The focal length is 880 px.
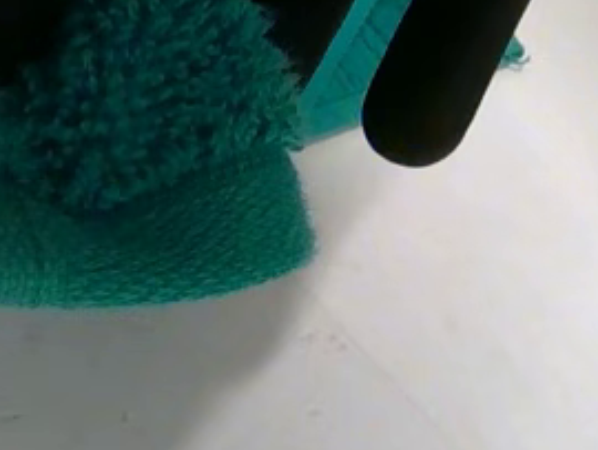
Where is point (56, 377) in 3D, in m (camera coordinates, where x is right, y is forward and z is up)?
(-0.038, 0.137, -0.024)

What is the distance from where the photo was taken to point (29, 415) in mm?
131

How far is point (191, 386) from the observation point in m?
0.152

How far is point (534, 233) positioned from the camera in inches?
9.51

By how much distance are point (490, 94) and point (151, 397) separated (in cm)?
16.7

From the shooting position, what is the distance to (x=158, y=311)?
0.513ft

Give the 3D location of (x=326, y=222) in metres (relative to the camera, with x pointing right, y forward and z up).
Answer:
(0.006, 0.197, 0.001)

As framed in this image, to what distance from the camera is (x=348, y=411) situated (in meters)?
0.170

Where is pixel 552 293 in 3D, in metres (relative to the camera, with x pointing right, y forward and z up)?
(0.061, 0.230, -0.016)

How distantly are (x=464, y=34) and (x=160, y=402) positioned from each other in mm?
76

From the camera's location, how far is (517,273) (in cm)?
22.6

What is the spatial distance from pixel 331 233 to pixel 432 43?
2.70 inches

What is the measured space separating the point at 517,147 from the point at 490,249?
49mm

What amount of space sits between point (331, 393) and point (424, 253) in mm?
53

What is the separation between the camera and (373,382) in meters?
0.177

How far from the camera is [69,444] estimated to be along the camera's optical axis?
132mm

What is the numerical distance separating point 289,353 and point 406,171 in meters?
0.073

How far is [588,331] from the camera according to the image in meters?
0.229
